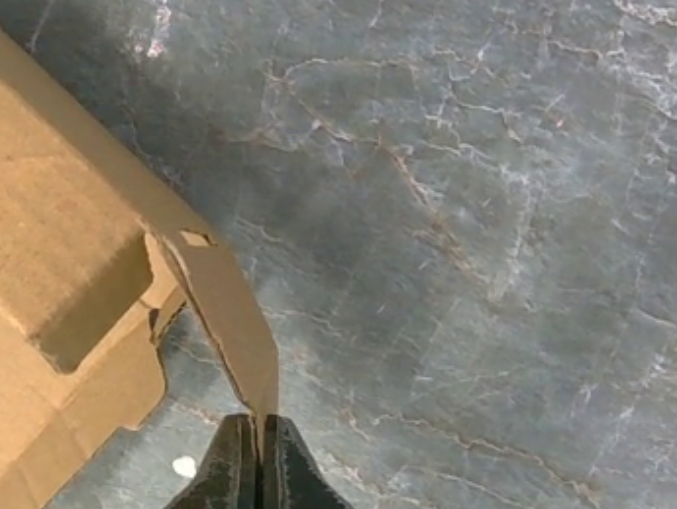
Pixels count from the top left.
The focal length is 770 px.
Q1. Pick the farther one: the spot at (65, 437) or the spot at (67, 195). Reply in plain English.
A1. The spot at (65, 437) is further.

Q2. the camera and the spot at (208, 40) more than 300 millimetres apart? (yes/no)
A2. no

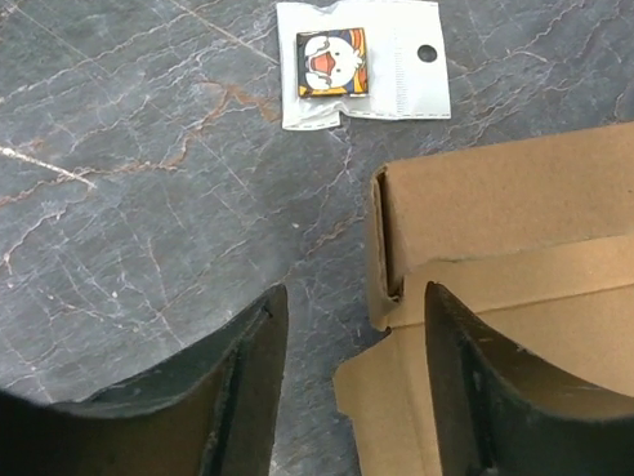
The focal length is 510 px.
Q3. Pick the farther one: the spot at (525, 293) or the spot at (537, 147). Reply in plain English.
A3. The spot at (525, 293) is further.

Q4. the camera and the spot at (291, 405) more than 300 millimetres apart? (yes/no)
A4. no

